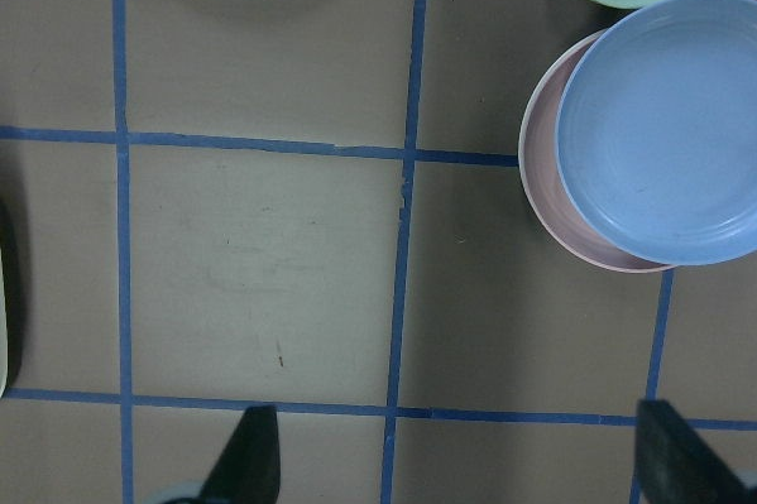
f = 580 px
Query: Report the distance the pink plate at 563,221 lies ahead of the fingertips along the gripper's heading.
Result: The along-axis distance from the fingertips to the pink plate at 563,221 works out to 13.3 in.
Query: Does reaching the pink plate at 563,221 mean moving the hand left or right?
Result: For alignment with the pink plate at 563,221, the direction of travel is right.
